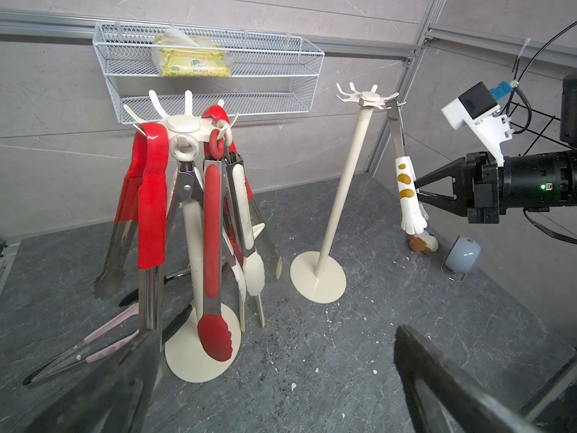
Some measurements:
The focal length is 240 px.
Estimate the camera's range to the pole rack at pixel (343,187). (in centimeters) roughly 42.0 centimetres
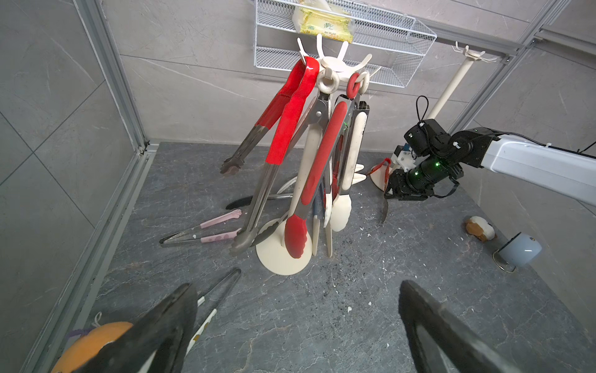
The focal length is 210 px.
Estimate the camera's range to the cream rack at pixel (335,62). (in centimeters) roughly 22.8 centimetres
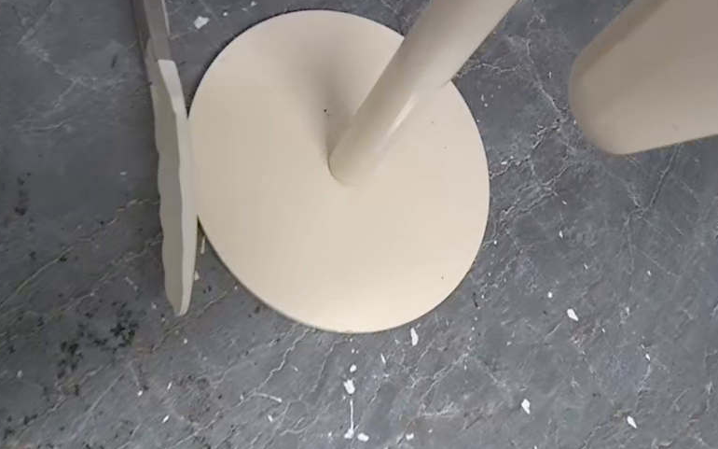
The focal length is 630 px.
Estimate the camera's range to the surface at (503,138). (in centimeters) roughly 31.7 centimetres
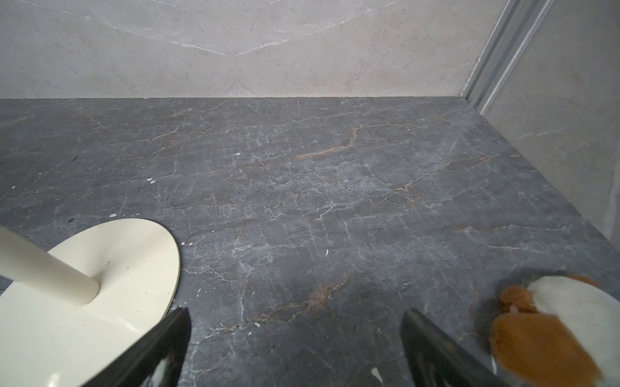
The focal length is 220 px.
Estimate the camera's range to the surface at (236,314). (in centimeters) roughly 16.6 centimetres
